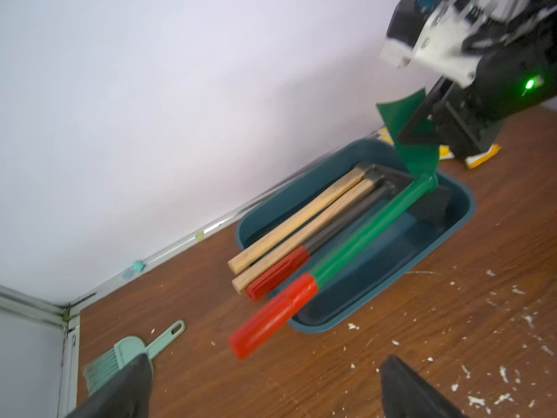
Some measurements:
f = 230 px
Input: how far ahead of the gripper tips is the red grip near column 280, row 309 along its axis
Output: 11.5 centimeters
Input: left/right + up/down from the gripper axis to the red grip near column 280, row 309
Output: 1.7 centimeters right, 8.9 centimeters down
